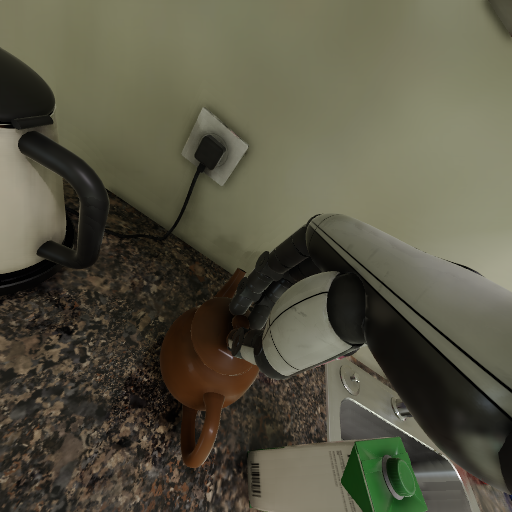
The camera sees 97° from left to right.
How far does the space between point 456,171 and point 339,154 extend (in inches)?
6.34

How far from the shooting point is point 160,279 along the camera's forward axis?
0.411 meters

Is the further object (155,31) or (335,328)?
(155,31)

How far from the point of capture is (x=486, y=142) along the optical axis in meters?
0.289

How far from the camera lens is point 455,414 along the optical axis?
0.198ft

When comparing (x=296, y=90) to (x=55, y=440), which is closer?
(x=55, y=440)

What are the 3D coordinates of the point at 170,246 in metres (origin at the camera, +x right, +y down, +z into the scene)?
(-0.177, -0.020, 0.467)

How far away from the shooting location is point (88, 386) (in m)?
0.273

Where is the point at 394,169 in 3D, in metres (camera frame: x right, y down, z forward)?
(0.202, -0.126, 0.329)

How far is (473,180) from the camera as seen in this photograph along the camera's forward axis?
0.317 metres

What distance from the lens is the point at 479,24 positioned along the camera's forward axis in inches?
9.20

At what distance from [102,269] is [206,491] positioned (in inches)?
13.32

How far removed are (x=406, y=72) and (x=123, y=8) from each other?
358mm

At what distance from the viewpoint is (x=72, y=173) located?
0.638 ft

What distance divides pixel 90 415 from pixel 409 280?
13.84 inches

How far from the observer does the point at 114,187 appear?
0.451 metres

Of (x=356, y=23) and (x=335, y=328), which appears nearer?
(x=335, y=328)

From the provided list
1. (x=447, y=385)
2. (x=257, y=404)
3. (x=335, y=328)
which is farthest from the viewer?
(x=257, y=404)

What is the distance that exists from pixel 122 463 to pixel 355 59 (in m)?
0.539

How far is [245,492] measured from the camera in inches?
12.04

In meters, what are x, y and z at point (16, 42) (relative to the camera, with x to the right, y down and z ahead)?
(-0.352, -0.314, 0.332)

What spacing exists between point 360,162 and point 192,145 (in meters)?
0.260

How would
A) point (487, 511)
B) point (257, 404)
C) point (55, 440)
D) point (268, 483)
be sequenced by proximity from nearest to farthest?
point (55, 440) < point (268, 483) < point (257, 404) < point (487, 511)
